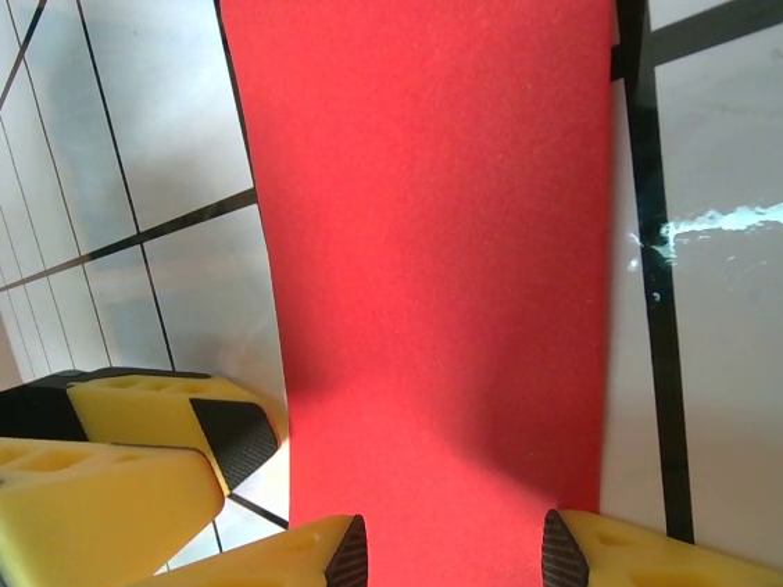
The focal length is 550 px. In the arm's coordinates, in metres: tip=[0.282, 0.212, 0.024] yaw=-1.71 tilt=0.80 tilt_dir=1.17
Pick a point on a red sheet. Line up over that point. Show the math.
Red sheet: pixel (431, 135)
Spot straight below the gripper: (501, 512)
Error right in the picture ≈ -0.013 m
Error up in the picture ≈ 0.067 m
Picture right, in the arm's axes = (cos(yaw), sin(yaw)) = (cos(-1.71), sin(-1.71)) = (-0.139, -0.990)
Picture up, in the arm's axes = (-sin(yaw), cos(yaw)) = (0.990, -0.139)
Move = error right × picture right + error up × picture up = -0.013 × (-0.139, -0.990) + 0.067 × (0.990, -0.139) = (0.068, 0.004) m
New position = tip + move = (0.282, 0.212) + (0.068, 0.004) = (0.350, 0.216) m
Length of the move = √(0.068² + 0.004²) = 0.068 m
Already lined up (within 0.02 m)? 0.068 ≥ 0.02, so no
